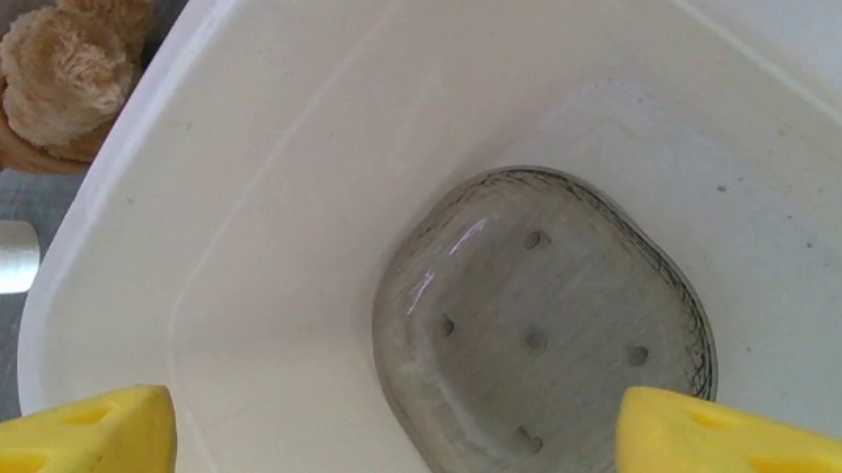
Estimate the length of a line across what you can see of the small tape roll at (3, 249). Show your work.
Real size ≈ 6.5 cm
Edge pixels: (3, 221), (3, 293)
Size in pixels = 293 - 221 = 72 px
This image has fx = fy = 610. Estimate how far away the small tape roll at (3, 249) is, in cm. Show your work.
Depth = focal length * real size / size in pixels = 610 * 6.5 / 72 = 55.1 cm
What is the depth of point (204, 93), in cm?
17.5
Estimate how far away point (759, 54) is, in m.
0.089
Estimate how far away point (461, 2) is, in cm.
19.6
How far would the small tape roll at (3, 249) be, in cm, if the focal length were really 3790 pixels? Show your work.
Depth = focal length * real size / size in pixels = 3790 * 6.5 / 72 = 342.2 cm
